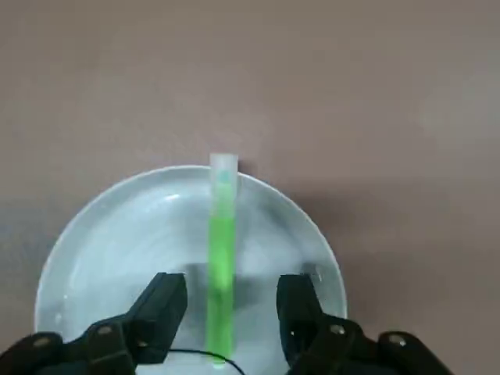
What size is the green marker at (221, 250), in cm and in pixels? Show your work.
True size ≈ 12.3 cm
Edge pixels: (219, 354), (224, 154)
Size in the image = √((224 − 219)² + (354 − 154)²) = 200 px
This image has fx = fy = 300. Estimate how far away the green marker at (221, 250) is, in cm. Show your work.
Distance from the camera = focal length × true size ÷ size in the image = 300 × 12.3 ÷ 200 = 18.4 cm
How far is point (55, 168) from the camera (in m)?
0.192
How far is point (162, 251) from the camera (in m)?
0.191
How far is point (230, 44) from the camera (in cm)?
19.7
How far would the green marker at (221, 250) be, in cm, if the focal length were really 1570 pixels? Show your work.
Distance from the camera = focal length × true size ÷ size in the image = 1570 × 12.3 ÷ 200 = 96.6 cm
